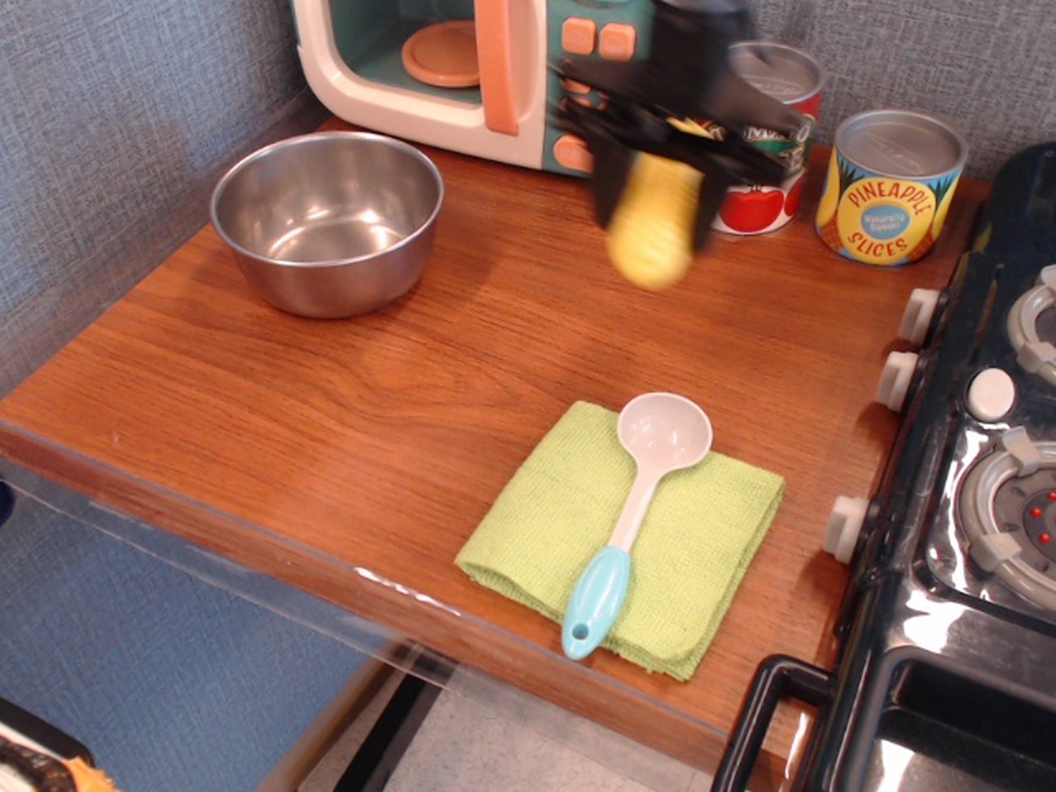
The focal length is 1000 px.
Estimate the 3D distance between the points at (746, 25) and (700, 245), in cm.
8.7
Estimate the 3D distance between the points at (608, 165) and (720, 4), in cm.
8.4
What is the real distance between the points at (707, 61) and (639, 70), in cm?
4.2
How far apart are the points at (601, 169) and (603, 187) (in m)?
0.009
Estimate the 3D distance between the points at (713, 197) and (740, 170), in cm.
1.7
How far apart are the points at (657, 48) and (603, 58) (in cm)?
4.0
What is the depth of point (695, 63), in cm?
36.7
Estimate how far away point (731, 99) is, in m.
0.388
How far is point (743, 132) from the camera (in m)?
0.392
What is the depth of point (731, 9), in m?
0.345
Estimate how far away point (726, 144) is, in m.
0.399
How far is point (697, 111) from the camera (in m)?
0.380
